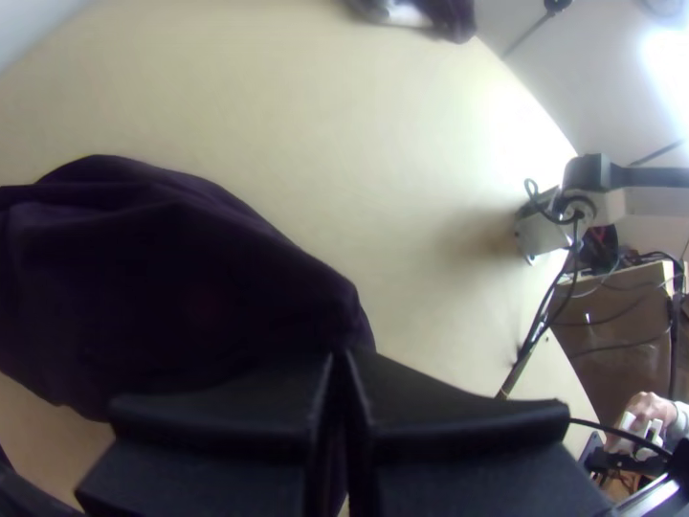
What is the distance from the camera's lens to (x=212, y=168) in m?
0.286

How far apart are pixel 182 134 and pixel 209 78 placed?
0.258 feet

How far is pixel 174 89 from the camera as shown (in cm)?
28.8

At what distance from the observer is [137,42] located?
0.283 metres

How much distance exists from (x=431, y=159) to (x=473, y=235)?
3.99 inches

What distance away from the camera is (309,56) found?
349 millimetres

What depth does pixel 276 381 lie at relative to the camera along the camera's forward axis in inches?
2.64

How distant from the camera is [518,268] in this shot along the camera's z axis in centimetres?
38.0

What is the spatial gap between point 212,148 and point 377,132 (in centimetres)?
17.9

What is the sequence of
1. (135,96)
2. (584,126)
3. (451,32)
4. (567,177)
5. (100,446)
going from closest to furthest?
(100,446)
(135,96)
(567,177)
(451,32)
(584,126)

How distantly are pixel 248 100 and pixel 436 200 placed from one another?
0.767 ft

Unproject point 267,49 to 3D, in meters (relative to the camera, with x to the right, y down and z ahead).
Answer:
(-0.091, -0.253, 0.334)

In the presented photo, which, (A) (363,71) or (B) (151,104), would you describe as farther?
(A) (363,71)

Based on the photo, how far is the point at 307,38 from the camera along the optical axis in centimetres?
35.6

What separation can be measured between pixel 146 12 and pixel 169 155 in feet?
0.845

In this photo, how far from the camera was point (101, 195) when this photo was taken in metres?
0.215

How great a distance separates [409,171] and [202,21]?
0.331 meters

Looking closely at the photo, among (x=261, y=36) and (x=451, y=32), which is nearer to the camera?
(x=261, y=36)

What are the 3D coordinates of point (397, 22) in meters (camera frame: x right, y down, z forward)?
(0.080, -0.349, 0.394)

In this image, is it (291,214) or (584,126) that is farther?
(584,126)

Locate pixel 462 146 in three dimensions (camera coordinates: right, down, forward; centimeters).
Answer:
(15.3, -14.6, 39.2)

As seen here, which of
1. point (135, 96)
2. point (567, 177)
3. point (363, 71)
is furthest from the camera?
point (363, 71)

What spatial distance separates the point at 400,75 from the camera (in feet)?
1.271
